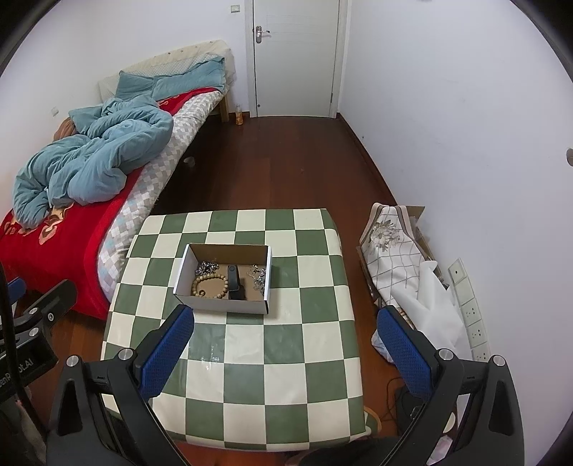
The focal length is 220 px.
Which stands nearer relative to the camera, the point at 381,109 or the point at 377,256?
the point at 377,256

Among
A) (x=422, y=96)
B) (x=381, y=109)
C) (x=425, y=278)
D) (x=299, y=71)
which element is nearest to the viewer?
(x=425, y=278)

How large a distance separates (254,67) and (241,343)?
230.0 centimetres

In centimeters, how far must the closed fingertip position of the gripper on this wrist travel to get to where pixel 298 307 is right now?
32.6

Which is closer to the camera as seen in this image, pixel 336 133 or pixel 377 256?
pixel 377 256

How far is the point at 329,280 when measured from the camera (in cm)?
47.8

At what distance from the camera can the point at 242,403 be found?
1.042ft

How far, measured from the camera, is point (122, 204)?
1.934 feet

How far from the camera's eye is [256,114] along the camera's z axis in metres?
2.098

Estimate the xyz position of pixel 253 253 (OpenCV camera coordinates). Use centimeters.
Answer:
(-6.8, 2.1, 46.3)

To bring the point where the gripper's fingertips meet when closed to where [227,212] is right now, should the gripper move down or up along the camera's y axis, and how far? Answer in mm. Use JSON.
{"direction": "up", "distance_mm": 122}

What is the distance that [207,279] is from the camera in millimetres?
470

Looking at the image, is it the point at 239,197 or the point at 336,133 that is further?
the point at 336,133

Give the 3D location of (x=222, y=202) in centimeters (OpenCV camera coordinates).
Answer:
(-38.0, -24.8, 128.3)

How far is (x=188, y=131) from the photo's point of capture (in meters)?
1.014

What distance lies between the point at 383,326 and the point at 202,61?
234.8 centimetres

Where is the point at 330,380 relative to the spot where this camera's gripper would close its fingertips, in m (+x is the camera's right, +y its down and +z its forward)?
(0.083, 0.217, 0.219)

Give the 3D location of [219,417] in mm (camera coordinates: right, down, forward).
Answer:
(-120, 316, 297)

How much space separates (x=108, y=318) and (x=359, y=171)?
5.494 ft

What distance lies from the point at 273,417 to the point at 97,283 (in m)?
0.577

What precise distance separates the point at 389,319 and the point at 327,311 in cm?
35.5

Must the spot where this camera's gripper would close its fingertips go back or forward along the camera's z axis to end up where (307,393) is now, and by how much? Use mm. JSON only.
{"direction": "forward", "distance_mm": 204}

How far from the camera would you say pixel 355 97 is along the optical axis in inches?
61.83

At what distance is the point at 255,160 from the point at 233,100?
997mm

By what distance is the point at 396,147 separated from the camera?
1.109 meters

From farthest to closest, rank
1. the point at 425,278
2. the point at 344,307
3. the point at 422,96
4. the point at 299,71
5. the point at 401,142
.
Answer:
the point at 299,71 → the point at 401,142 → the point at 422,96 → the point at 425,278 → the point at 344,307

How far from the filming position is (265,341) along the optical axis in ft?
1.298
